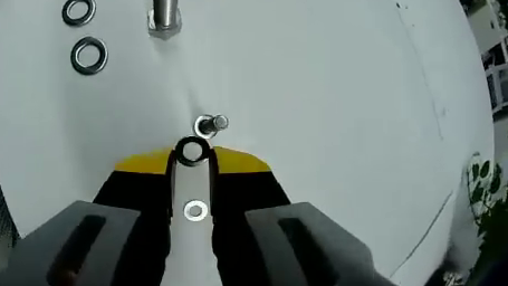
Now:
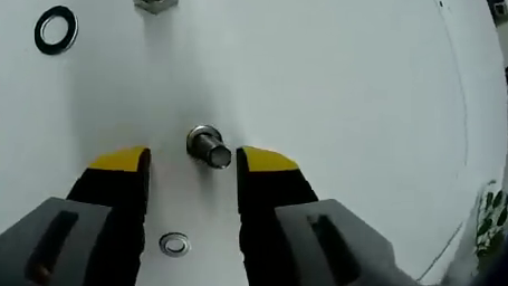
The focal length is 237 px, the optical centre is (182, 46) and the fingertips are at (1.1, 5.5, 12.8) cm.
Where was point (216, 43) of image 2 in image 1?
[210, 57]
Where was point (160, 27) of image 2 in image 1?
[169, 50]
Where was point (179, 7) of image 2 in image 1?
[181, 31]
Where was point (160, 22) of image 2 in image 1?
[169, 46]
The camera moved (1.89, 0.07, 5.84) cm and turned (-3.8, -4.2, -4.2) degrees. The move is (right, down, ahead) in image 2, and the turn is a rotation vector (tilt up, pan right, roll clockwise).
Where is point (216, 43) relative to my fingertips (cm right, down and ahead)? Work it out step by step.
Match in image 1: (210, 57)
Lens distortion: too large to triangulate
Depth by eye ≈ 15.0 cm
Right of the camera = (x − centre x) × depth ÷ focal length = (216 − 182) × 15.0 ÷ 237 = 2.2 cm
Down from the camera = (y − centre y) × depth ÷ focal length = (43 − 46) × 15.0 ÷ 237 = -0.2 cm
Offset = (right, down, depth) − fingertips = (2.2, -0.2, 15.0) − (1.1, 5.5, 12.8) = (1.1, -5.7, 2.2) cm
Between the fingers? no
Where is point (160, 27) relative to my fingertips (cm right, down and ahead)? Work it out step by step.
Match in image 1: (169, 50)
Lens distortion: small
With the camera's turn undone = (169, 50) rotated by (3.8, 4.2, 4.2) degrees = (187, 34)
Shift in x = 187 − 160 = 27 px
Pixels from centre = 187 − 182 = 5 px
Depth = (focal length × move right − pixels from centre × move ahead) ÷ shift = (237 × 1.89 − 5 × 5.84) ÷ 27 = (447.93 − 29.2) ÷ 27 = 418.73 ÷ 27 = 15.5 cm
Right of the camera = (x − centre x) × depth ÷ focal length = (160 − 182) × 15.5 ÷ 237 = -1.4 cm
Down from the camera = (y − centre y) × depth ÷ focal length = (27 − 46) × 15.5 ÷ 237 = -1.2 cm
Offset = (right, down, depth) − fingertips = (-1.4, -1.2, 15.5) − (1.1, 5.5, 12.8) = (-2.5, -6.7, 2.7) cm
Between the fingers? no
